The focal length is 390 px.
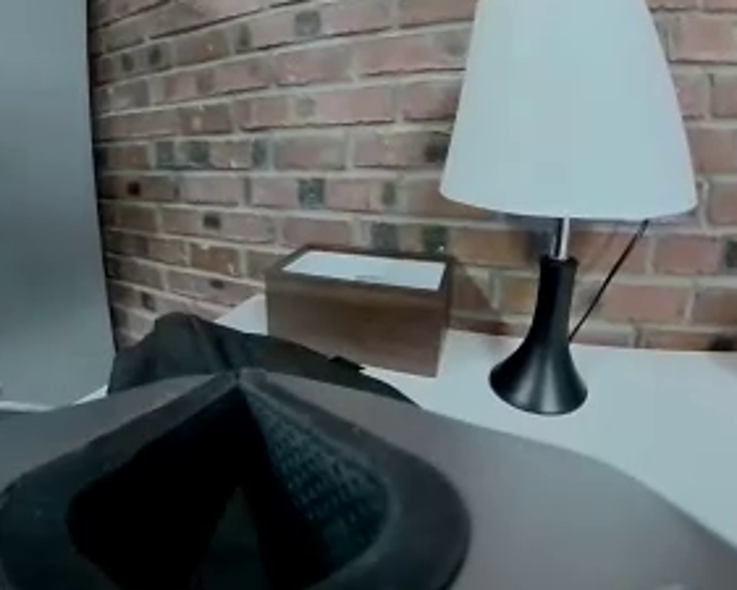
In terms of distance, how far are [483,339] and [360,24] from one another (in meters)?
0.426

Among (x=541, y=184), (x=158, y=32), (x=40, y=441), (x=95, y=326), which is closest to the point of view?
(x=40, y=441)

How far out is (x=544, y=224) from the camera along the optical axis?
479 mm

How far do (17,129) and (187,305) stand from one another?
433 mm

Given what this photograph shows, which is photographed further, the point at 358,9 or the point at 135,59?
the point at 135,59

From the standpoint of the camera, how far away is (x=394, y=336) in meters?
0.436

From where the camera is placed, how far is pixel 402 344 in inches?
17.22

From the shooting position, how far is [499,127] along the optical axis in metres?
0.278

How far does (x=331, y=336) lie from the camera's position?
18.08 inches

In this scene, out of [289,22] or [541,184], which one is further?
[289,22]

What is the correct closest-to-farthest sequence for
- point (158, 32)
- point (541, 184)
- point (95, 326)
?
point (541, 184) → point (158, 32) → point (95, 326)

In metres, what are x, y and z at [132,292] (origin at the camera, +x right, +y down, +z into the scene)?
(-0.479, 0.016, 0.735)

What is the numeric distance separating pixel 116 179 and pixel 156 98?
20.0cm

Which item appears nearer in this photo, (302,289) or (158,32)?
(302,289)

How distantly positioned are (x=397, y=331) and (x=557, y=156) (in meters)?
0.237

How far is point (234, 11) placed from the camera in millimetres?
458

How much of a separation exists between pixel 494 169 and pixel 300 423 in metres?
0.249

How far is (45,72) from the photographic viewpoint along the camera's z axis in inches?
16.23

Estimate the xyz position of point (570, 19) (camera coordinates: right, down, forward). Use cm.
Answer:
(15.3, -17.4, 23.3)

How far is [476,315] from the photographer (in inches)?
21.42

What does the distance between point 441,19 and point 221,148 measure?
369 mm

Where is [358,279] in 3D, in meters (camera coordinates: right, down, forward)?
(-0.011, -0.017, 0.442)

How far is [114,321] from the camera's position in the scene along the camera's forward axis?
792mm
